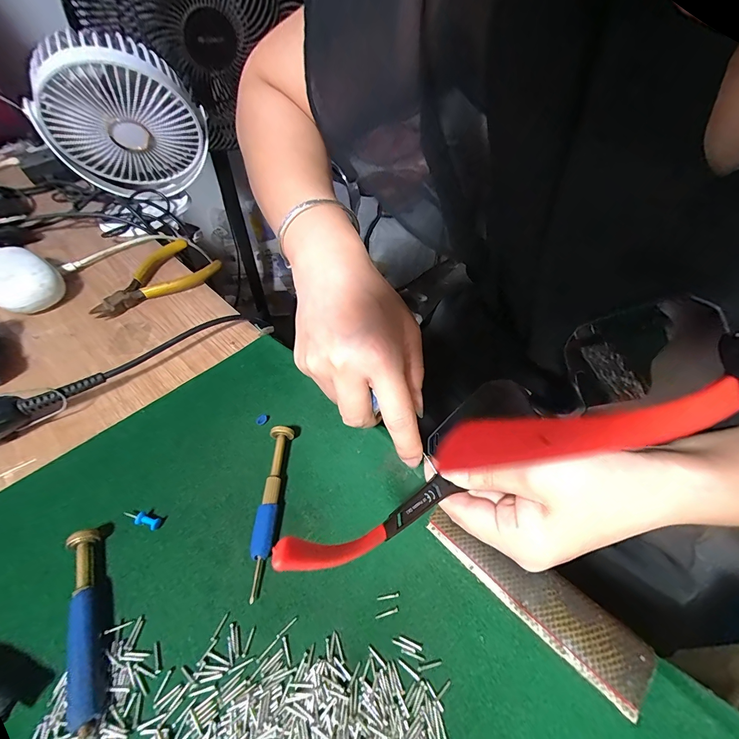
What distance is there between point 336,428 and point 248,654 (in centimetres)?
13.1

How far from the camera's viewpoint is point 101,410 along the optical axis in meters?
0.258

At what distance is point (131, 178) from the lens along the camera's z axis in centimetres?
44.3

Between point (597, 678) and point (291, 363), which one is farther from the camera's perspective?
point (291, 363)

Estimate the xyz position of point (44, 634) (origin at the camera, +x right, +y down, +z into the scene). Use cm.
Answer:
(-16.4, 13.4, 17.5)

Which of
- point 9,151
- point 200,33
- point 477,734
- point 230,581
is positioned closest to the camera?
point 477,734

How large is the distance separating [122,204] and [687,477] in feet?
1.925

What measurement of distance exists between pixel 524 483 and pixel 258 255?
53.63 inches

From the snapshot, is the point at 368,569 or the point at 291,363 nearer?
the point at 368,569

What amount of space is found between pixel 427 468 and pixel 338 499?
59mm

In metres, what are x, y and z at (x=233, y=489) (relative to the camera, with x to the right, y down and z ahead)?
(-0.087, 0.077, 0.221)

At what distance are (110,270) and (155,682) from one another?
37.3cm

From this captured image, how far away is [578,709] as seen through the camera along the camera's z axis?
0.160 m

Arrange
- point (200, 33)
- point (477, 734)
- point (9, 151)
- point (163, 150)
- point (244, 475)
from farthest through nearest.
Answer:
point (200, 33) → point (9, 151) → point (163, 150) → point (244, 475) → point (477, 734)

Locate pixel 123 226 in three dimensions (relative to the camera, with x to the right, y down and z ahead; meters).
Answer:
(-0.292, -0.169, 0.409)

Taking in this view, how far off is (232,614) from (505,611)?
143 mm

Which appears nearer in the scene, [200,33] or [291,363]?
[291,363]

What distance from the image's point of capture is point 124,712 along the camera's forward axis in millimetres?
156

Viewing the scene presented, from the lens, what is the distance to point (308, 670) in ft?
0.543

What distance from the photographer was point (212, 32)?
2.292 feet

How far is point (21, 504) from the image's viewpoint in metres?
0.213

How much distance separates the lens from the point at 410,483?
0.736ft

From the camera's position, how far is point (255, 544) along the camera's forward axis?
19.3cm
